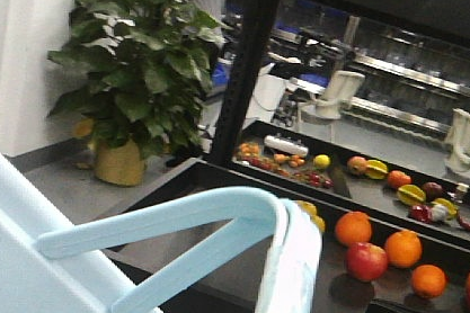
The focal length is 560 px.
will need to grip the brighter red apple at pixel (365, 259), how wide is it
about 0.09 meters
